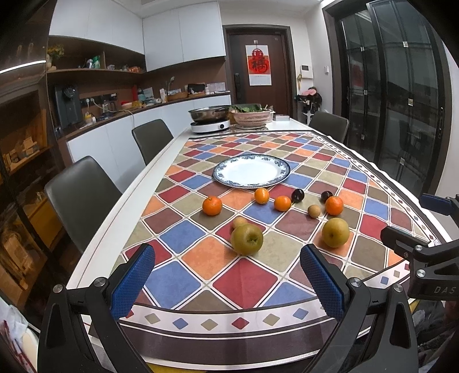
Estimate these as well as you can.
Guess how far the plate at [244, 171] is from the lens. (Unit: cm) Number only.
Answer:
51.1
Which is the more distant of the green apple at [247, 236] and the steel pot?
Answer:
steel pot
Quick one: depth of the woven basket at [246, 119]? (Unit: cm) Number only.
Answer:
94.7
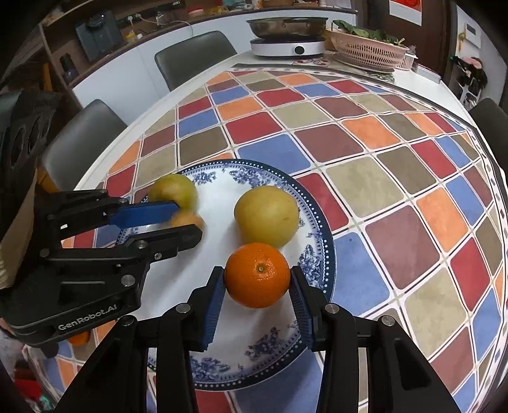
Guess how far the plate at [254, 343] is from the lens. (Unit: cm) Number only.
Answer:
11.9
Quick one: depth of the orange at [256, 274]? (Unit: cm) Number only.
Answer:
10.2
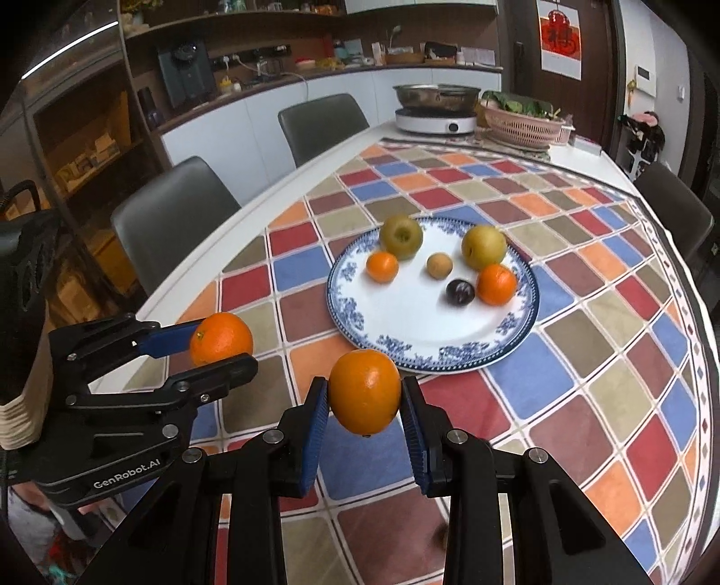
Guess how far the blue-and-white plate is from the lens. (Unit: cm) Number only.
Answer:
25.6
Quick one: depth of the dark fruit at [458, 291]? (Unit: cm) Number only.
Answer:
24.5
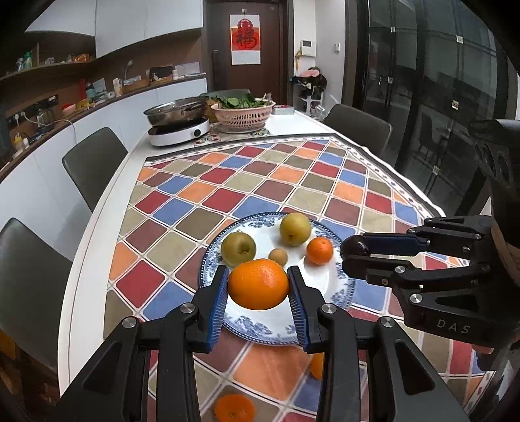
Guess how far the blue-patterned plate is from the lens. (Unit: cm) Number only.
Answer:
21.2
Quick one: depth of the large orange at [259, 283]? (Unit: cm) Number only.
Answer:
9.9
